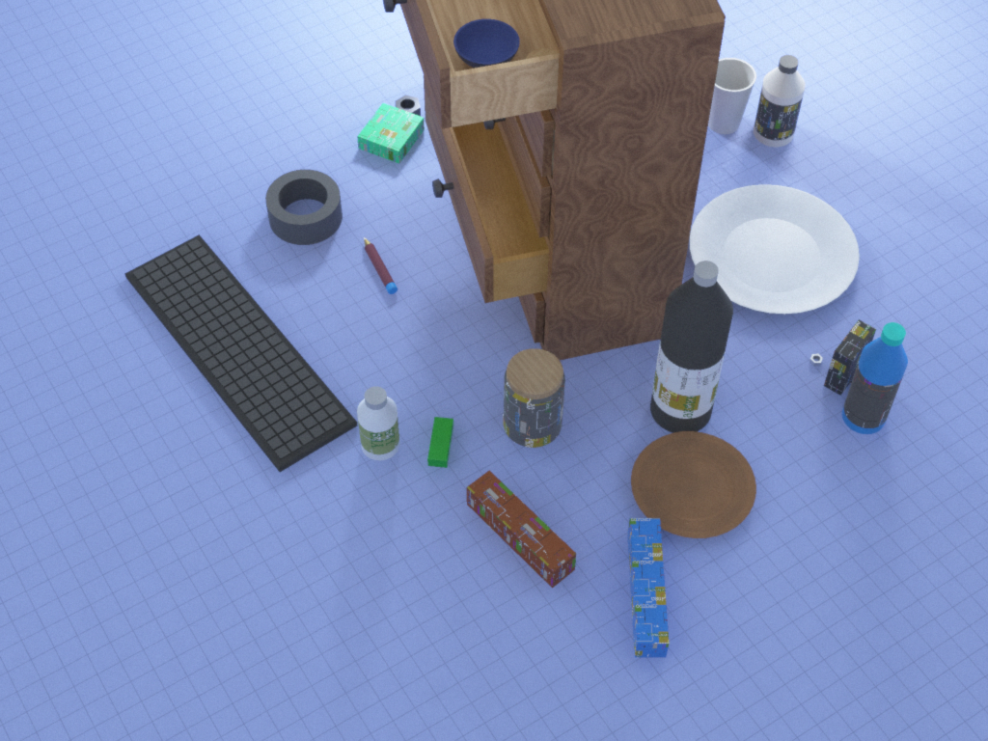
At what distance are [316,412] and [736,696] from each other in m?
0.70

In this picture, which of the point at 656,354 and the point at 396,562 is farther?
the point at 656,354

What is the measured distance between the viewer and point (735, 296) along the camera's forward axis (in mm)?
2273

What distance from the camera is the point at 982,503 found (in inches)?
82.17

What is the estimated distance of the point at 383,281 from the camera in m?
2.30

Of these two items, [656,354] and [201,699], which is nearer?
[201,699]

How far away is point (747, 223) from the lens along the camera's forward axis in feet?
7.80

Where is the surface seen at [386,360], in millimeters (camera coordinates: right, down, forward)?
(-157, -15, 2224)

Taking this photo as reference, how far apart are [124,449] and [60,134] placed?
0.64 meters

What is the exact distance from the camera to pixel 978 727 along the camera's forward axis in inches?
74.72

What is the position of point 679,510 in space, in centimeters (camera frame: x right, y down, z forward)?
(25.3, 19.1, 207.3)

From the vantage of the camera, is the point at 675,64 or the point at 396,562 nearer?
the point at 675,64

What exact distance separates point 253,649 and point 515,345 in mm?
594

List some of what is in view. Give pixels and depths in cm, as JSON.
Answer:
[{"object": "box", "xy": [848, 357], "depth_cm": 212.3}, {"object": "bottle", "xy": [691, 351], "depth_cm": 199.3}]

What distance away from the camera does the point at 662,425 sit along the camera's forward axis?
7.058 ft

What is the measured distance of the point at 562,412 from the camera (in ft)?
6.92

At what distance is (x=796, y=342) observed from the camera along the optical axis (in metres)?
2.25

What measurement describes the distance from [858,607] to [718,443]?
296 millimetres
